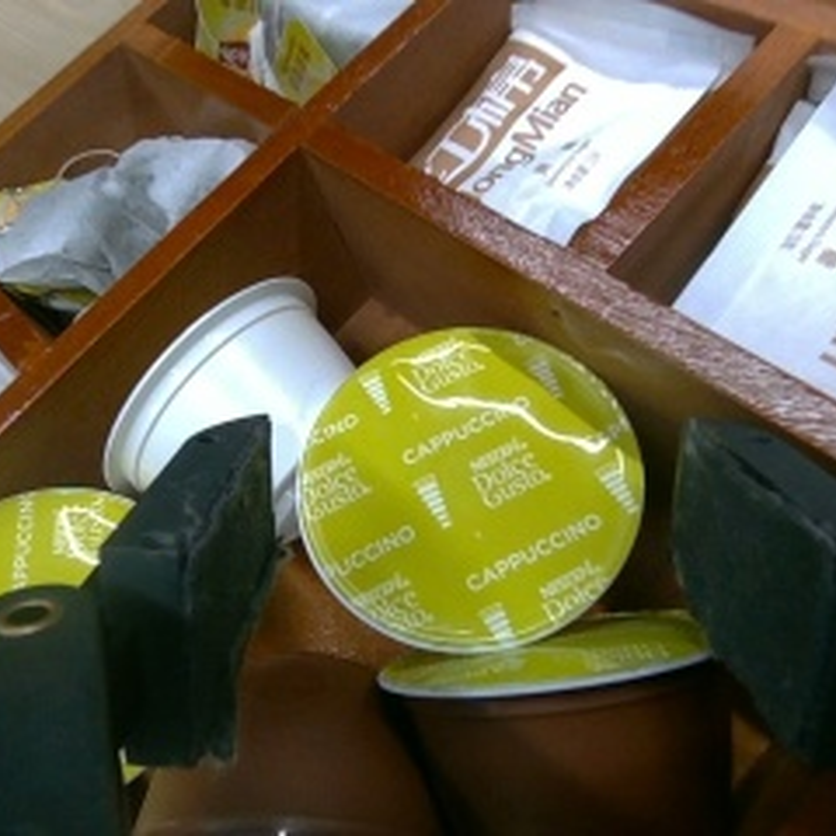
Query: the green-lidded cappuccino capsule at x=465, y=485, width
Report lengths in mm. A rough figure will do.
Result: roughly 52 millimetres
